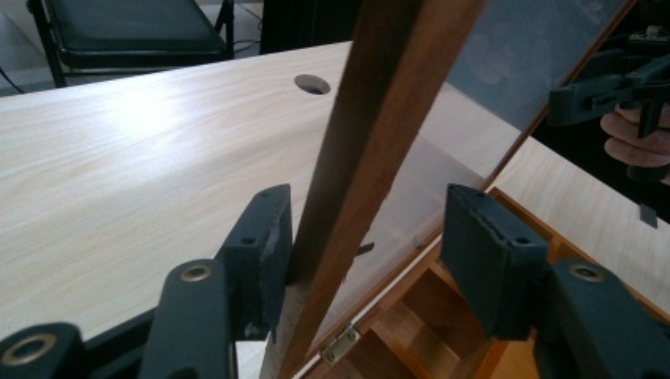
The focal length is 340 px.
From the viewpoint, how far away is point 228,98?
0.383 m

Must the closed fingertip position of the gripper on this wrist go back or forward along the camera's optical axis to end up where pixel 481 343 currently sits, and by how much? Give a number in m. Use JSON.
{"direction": "forward", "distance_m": 0.116}

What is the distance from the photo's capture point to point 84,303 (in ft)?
0.664

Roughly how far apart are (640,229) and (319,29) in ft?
3.965

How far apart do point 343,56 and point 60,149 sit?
0.403 meters

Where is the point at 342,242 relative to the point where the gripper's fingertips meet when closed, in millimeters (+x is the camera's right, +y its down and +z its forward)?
(-8, 4, -42)

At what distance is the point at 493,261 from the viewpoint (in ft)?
0.236

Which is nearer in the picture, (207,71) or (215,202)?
(215,202)

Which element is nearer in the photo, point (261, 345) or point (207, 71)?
point (261, 345)

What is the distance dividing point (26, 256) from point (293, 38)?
133.2 cm

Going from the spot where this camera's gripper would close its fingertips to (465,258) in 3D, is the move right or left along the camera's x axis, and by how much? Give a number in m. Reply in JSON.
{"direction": "right", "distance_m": 0.022}

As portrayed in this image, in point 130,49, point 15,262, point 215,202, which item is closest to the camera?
point 15,262

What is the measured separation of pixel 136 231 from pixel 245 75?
9.98 inches

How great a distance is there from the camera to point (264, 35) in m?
1.399

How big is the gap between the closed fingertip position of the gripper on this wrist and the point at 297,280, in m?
0.039

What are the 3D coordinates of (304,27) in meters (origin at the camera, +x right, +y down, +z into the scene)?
(-0.121, -0.634, 1.336)

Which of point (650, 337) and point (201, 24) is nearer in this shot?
point (650, 337)

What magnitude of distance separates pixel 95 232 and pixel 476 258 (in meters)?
0.251

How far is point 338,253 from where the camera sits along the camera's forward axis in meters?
0.075

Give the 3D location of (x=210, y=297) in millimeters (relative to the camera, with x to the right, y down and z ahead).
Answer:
(-22, 19, 60)

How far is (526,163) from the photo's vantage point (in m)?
0.473

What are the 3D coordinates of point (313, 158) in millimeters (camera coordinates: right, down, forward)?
(-22, -32, 352)

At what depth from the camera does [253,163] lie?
32.3cm

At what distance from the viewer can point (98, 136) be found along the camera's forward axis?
293 mm

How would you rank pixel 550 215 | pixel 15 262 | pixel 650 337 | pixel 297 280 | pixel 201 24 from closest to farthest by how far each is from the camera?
pixel 650 337 → pixel 297 280 → pixel 15 262 → pixel 550 215 → pixel 201 24

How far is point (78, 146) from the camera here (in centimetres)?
28.0

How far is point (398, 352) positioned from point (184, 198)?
197mm
